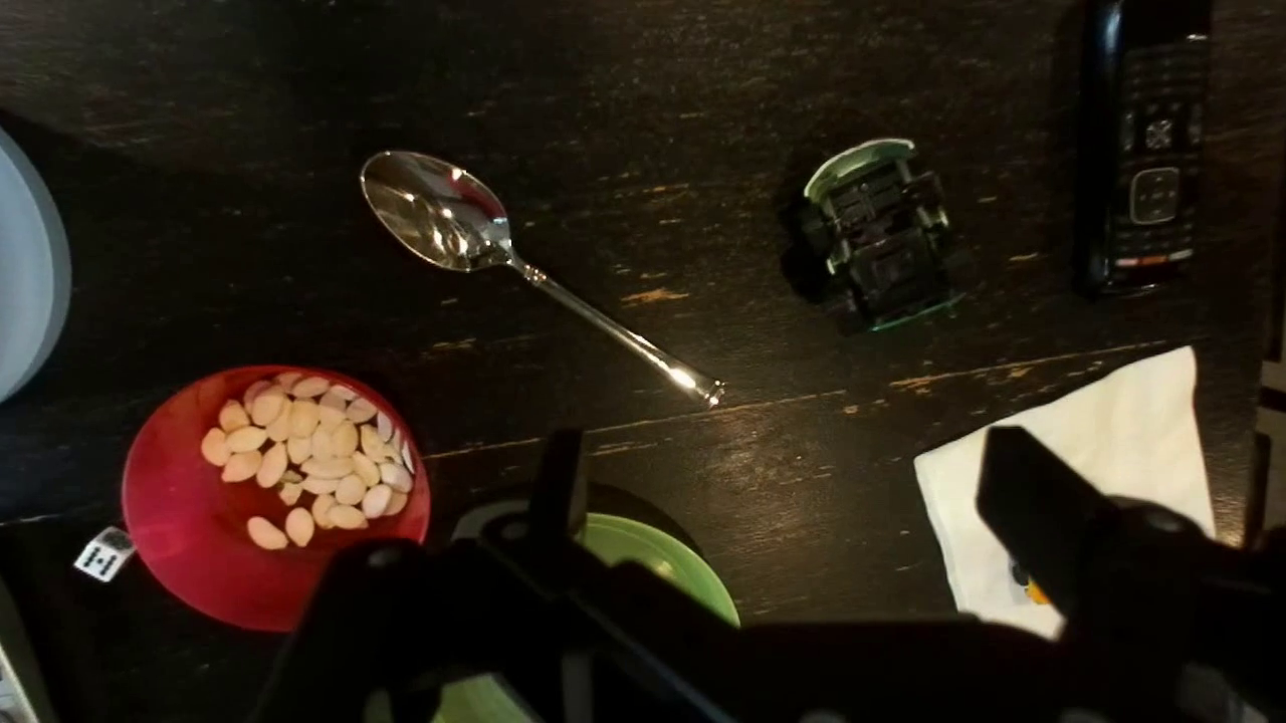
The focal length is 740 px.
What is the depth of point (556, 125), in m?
0.33
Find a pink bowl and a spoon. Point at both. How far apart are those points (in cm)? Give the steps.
Pink bowl: pixel (243, 583), depth ≈ 34.3 cm
Spoon: pixel (435, 207), depth ≈ 31.9 cm
Gap in the image plane ≈ 19.5 cm
Depth gap = 34.3 − 31.9 = 2.4 cm
Total distance = √(gap in the image plane² + depth gap²) = √(19.5² + 2.4²) = 19.6 cm
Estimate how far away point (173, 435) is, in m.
0.32
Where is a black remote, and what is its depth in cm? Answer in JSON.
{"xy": [1145, 61], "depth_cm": 34.0}
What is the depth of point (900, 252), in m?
0.32
